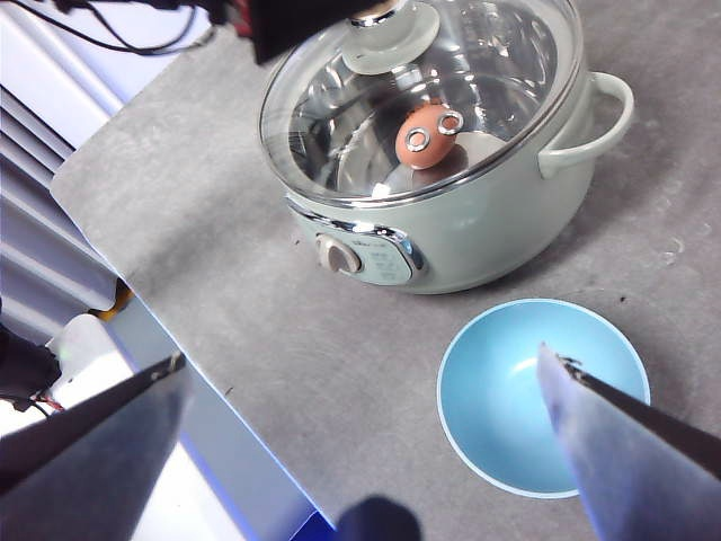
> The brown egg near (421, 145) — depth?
0.332 m
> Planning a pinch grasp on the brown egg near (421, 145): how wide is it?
0.037 m
